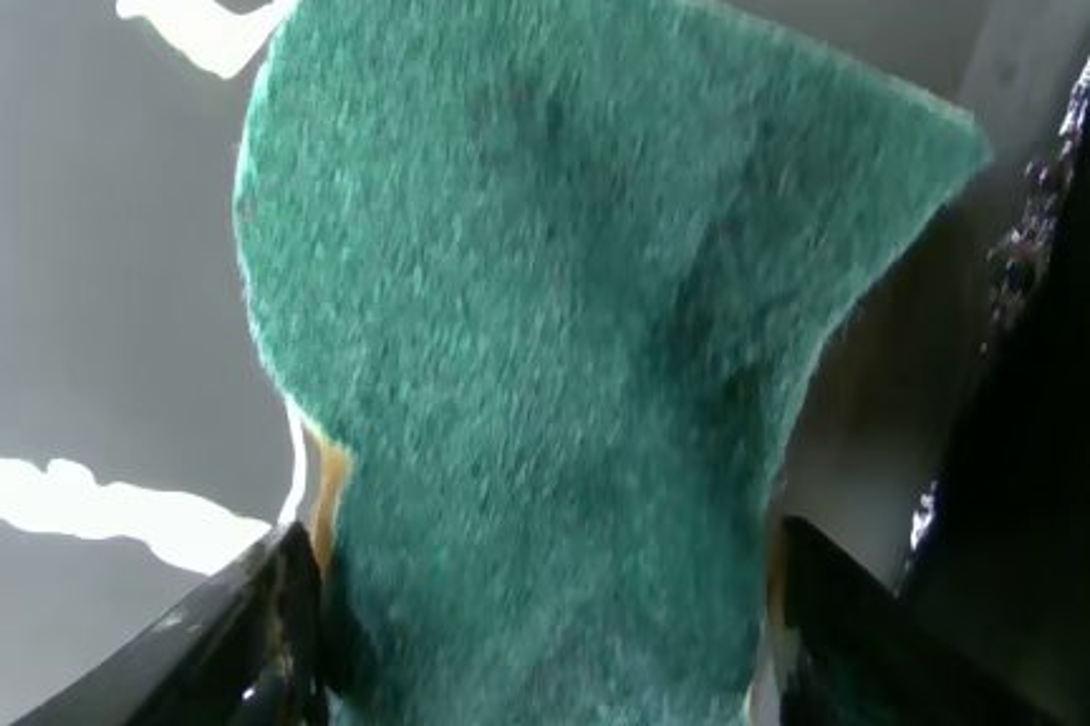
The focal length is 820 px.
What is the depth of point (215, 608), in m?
0.072
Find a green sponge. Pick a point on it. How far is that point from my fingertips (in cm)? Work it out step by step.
Where the fingertips would meet: at (539, 563), depth ~ 9.5 cm
Green sponge: at (586, 187), depth ~ 8.1 cm
Ahead = object depth - fingertip depth = 8.1 - 9.5 = -1.4 cm
Right of the fingertips ~ 0.5 cm
Down from the fingertips ~ -4.2 cm
Straight-line distance = sqrt(ahead**2 + right**2 + down**2) = sqrt((-1.4)**2 + 0.5**2 + (-4.2)**2) = 4.5 cm
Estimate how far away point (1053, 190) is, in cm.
10.7
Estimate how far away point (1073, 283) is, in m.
0.104
